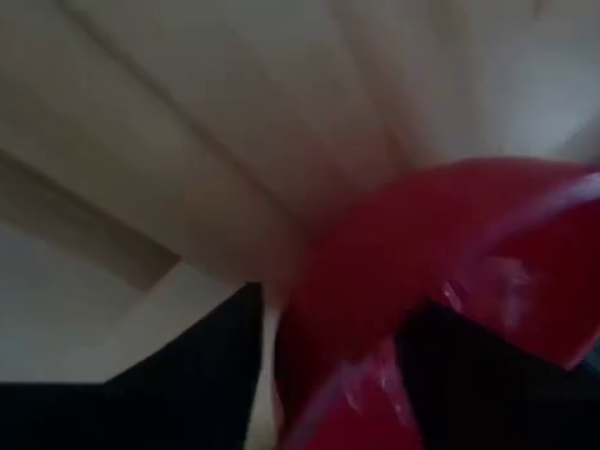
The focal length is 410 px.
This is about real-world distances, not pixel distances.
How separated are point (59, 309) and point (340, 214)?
77 millimetres

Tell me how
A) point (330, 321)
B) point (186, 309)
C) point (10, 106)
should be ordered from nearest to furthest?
point (10, 106)
point (330, 321)
point (186, 309)

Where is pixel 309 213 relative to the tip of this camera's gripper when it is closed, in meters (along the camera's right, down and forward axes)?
(-0.005, -0.022, 0.003)

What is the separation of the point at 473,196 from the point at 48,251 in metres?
0.092

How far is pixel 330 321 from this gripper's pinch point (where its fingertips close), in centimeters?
2.0

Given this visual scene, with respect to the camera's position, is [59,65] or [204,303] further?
[204,303]

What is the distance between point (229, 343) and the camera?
2.82 inches

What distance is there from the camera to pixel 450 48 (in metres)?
0.103

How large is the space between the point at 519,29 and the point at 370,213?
0.065 metres

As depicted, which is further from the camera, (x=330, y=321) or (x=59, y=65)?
(x=330, y=321)

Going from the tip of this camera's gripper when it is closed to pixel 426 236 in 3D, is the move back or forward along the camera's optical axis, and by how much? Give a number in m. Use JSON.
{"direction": "back", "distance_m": 0.024}

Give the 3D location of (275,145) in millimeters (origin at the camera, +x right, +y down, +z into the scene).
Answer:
(-6, -19, 96)

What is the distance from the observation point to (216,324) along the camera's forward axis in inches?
3.02

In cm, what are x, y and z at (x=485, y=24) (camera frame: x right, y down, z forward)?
(4.7, -5.1, 10.4)

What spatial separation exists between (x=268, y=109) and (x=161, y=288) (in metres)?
0.053

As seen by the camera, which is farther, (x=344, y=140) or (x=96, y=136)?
(x=344, y=140)

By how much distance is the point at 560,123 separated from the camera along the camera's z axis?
14.3 cm

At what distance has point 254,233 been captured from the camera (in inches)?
4.24

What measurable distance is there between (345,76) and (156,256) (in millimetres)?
62

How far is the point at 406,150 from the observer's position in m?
0.116

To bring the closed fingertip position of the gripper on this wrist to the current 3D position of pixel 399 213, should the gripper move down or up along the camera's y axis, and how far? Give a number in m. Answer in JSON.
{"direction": "up", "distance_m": 0.022}

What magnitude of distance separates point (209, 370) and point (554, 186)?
0.077m

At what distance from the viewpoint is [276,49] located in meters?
0.083

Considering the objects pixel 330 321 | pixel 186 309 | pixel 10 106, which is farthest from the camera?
pixel 186 309

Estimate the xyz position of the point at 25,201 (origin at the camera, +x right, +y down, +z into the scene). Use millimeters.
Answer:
(-54, -5, 77)

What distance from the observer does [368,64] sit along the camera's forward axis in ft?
0.312

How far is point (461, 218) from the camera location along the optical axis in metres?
0.084
